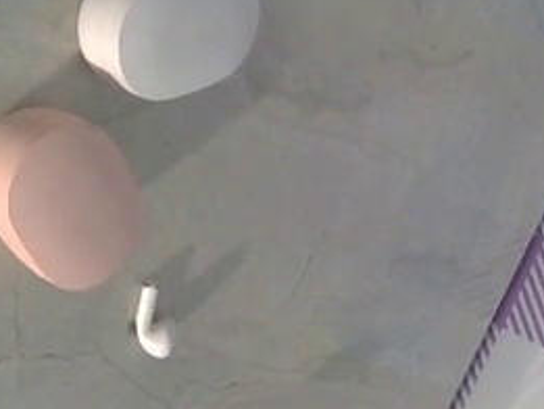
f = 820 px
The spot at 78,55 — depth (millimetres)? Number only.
255
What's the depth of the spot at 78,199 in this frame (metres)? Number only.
0.243
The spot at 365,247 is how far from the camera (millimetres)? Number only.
442
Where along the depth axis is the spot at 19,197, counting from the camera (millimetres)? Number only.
227
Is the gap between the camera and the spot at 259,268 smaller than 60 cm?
yep
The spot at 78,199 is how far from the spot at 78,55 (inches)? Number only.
1.8
